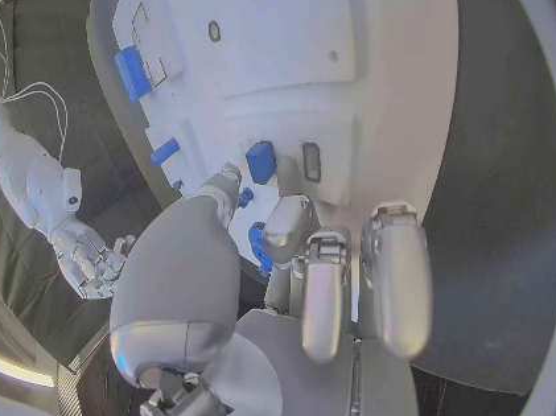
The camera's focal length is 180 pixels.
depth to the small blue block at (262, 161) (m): 0.122
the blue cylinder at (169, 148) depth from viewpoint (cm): 20.5
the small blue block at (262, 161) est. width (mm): 19
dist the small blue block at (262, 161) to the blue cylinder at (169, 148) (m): 0.145
